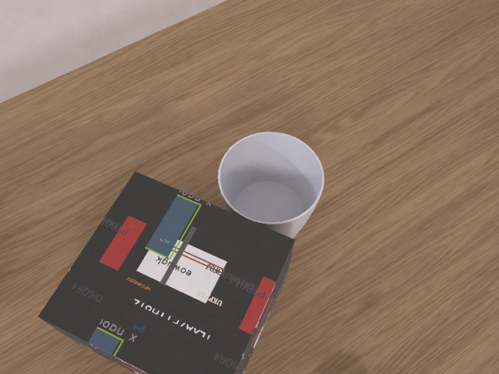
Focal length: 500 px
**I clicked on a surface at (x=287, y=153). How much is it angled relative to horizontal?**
About 84 deg.

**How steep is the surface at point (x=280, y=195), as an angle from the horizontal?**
About 0 deg.

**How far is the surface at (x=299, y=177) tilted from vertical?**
About 9 deg.

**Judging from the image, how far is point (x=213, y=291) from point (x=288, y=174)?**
About 16.4cm.

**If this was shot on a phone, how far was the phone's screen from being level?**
About 28 deg.

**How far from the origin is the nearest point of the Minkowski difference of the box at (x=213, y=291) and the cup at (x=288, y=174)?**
About 0.6cm.

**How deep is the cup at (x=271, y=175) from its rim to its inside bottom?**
About 7.1cm.

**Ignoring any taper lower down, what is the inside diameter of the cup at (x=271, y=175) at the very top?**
About 8.6cm.

